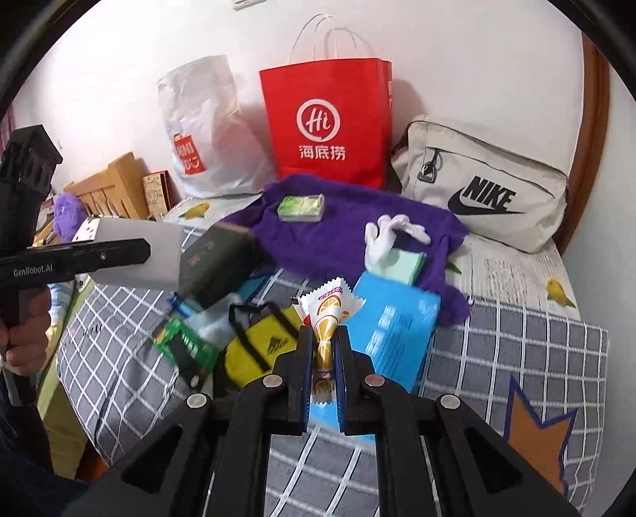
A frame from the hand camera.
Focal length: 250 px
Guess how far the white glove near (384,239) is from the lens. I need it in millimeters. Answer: 317 millimetres
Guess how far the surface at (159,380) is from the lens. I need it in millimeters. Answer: 229 millimetres
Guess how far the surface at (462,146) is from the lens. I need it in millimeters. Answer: 322 millimetres
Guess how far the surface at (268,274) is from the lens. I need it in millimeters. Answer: 339 millimetres
